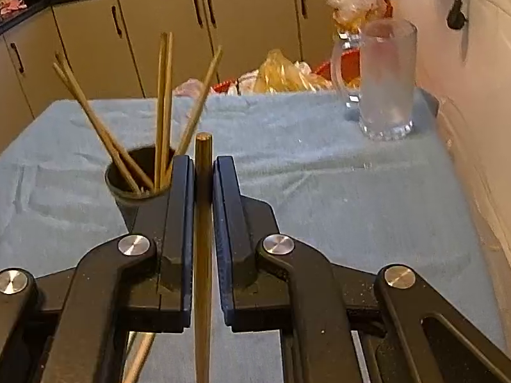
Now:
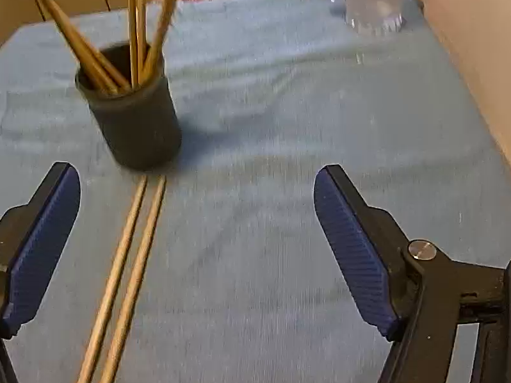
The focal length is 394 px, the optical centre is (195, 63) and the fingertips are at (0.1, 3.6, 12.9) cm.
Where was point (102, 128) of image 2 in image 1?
[124, 217]
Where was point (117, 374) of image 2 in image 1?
out of view
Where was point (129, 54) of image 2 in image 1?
[154, 160]
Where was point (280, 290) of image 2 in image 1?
[267, 371]
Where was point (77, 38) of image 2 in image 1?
[108, 137]
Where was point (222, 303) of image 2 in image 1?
[215, 377]
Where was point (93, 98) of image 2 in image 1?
[118, 196]
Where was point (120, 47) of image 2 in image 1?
[147, 148]
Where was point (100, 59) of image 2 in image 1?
[128, 160]
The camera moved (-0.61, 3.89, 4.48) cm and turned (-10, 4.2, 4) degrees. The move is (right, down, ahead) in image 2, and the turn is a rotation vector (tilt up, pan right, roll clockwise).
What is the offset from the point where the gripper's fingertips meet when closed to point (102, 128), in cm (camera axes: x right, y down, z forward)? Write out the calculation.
Match in image 1: (124, 217)
Lens distortion: too large to triangulate
Depth ≈ 35.3 cm
Right of the camera ≈ -8.6 cm
Down from the camera ≈ 6.0 cm
Offset = (right, down, depth) - fingertips = (-8.6, 6.0, 35.3) - (0.1, 3.6, 12.9) = (-8.7, 2.4, 22.4) cm
Is that point where the fingertips would close? no
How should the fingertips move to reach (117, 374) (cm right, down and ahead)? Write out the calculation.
Match in image 1: out of view, so can't triangulate
Depth ≈ 20.8 cm
Right of the camera ≈ -5.5 cm
Down from the camera ≈ 21.8 cm
Offset = (right, down, depth) - fingertips = (-5.5, 21.8, 20.8) - (0.1, 3.6, 12.9) = (-5.6, 18.2, 7.9) cm
Is that point where the fingertips would close? no
